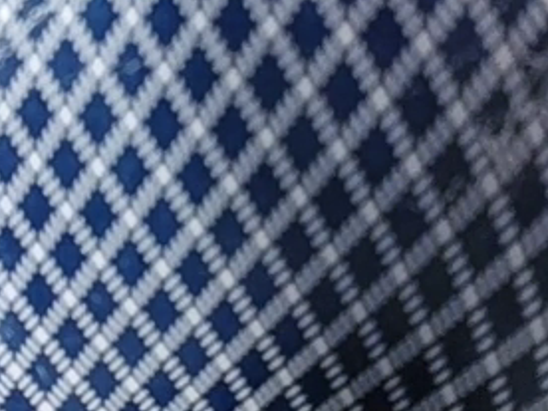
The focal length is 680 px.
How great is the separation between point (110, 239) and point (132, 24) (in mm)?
14

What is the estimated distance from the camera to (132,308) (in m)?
0.04

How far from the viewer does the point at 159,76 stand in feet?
0.12

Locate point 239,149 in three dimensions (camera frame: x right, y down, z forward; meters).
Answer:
(-0.002, -0.003, 0.040)

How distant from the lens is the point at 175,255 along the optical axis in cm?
4.3

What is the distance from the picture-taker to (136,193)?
4.1cm

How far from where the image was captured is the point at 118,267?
0.139 ft

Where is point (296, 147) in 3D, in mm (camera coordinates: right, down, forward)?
(1, -3, 41)

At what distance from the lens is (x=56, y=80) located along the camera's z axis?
0.123 feet

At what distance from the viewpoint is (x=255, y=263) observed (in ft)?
0.14

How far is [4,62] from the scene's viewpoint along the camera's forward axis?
3.7 cm

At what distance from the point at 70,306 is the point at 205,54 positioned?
0.062 ft

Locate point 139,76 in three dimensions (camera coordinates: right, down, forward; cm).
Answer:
(-0.8, -0.7, 3.8)

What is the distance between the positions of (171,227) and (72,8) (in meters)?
0.01

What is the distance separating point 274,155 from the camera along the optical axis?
4.1cm
